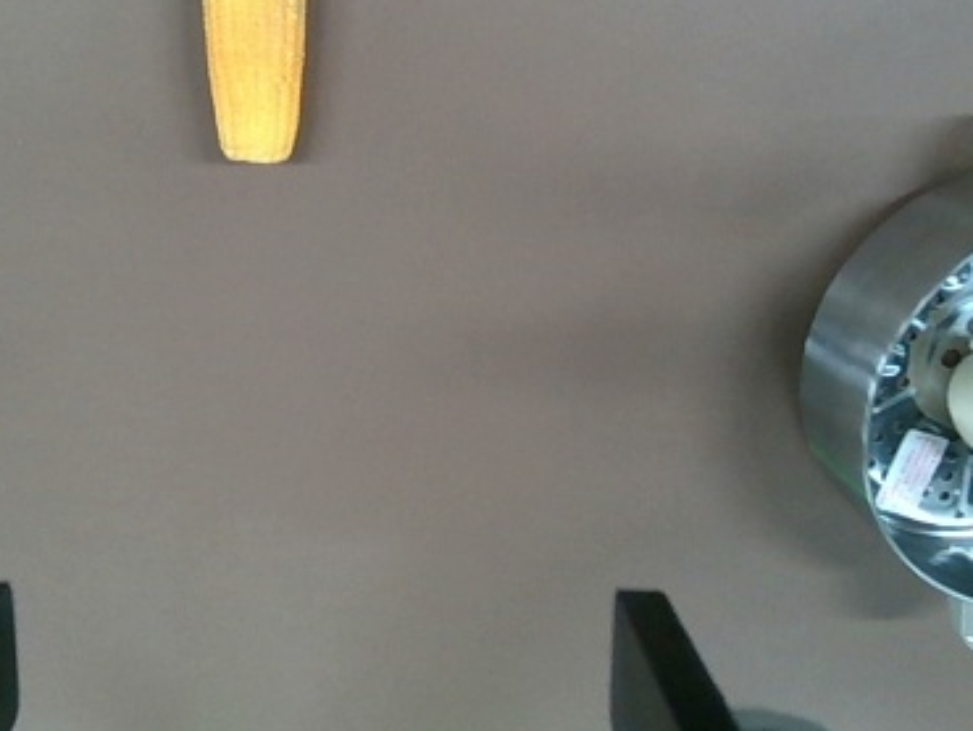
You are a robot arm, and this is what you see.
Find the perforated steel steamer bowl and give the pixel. 858,372
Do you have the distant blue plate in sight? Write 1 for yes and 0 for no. 0
